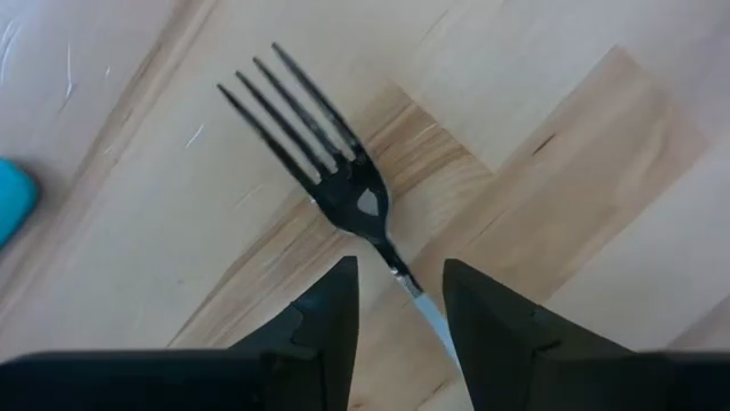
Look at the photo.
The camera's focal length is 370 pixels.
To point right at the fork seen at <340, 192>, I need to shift nineteen millimetres to the left and twenty-one millimetres up.
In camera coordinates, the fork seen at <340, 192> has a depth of one hundred fifteen millimetres.
